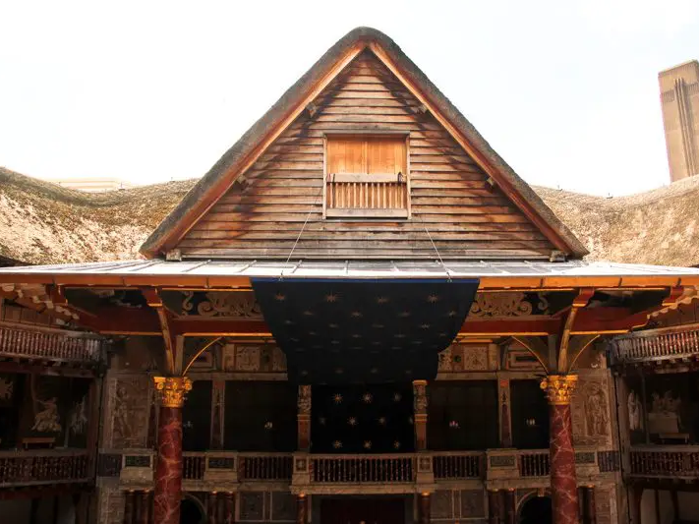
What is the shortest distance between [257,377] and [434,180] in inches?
328

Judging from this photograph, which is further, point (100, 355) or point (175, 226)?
point (100, 355)

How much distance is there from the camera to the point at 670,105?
5226cm

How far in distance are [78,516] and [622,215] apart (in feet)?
77.6

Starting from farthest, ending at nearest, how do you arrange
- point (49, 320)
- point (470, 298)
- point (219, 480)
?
point (49, 320) > point (219, 480) > point (470, 298)

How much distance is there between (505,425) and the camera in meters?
19.9

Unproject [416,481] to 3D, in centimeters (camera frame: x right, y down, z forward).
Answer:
(185, 606, 1874)

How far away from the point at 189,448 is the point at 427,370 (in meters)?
9.67

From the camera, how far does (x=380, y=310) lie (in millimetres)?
11849

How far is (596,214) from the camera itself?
1148 inches

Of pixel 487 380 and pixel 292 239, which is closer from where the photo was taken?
pixel 292 239

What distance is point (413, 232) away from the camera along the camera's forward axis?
15444mm

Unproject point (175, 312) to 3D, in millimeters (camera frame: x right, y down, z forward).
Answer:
(-3297, 951, 12979)

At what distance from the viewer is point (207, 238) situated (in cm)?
1521

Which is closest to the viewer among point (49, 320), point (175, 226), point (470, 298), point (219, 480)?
point (470, 298)

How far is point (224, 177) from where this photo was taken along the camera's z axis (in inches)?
593

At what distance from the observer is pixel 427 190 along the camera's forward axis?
15740 mm

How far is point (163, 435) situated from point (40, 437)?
1171 centimetres

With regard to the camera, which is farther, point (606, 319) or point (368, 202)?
point (368, 202)

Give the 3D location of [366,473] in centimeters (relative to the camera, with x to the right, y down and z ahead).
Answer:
(47, 591, 1899)

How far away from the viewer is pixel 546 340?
1371 cm

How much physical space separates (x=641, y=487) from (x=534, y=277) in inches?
587

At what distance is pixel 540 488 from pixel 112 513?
40.6ft
